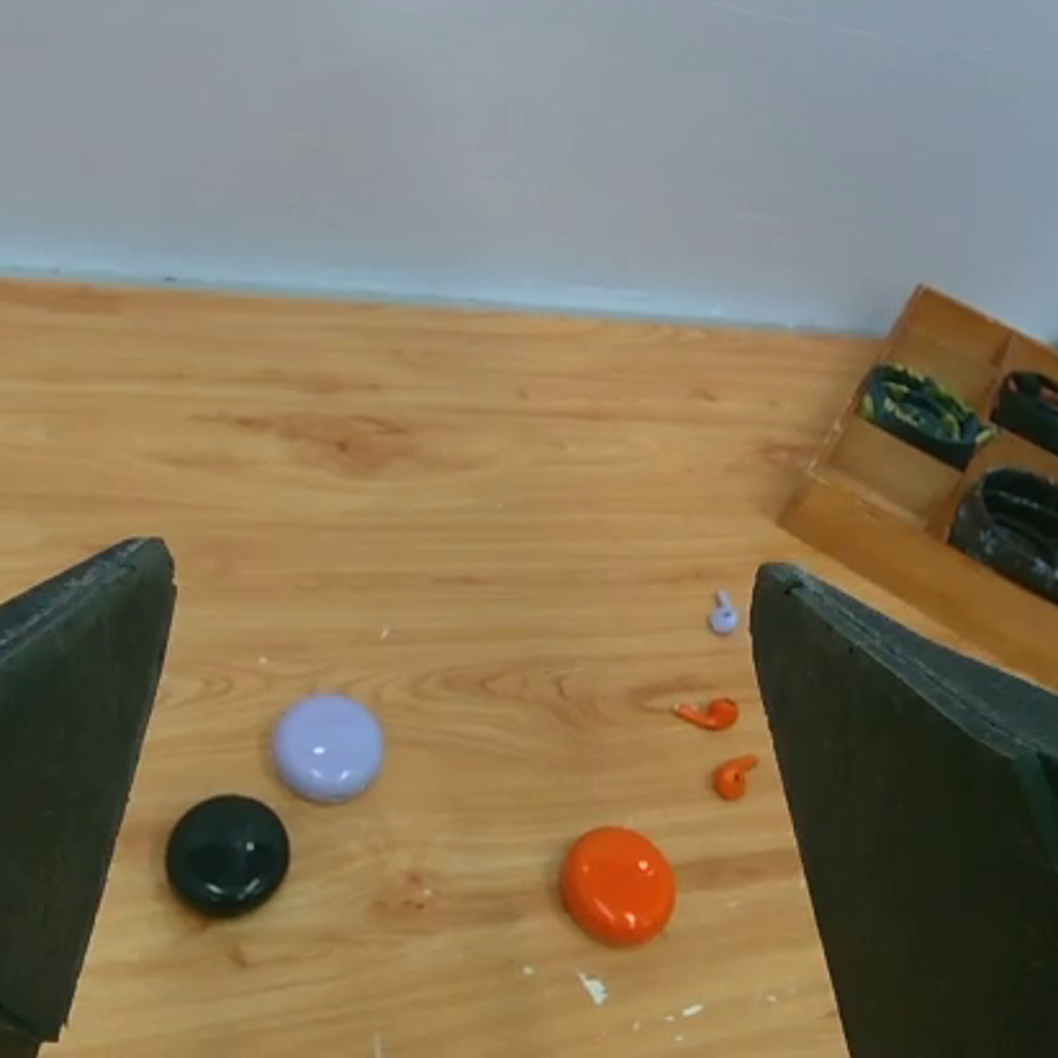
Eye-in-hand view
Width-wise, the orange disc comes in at 48 millimeters.
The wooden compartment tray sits 625 millimeters from the camera.
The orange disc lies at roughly 426 millimeters from the camera.
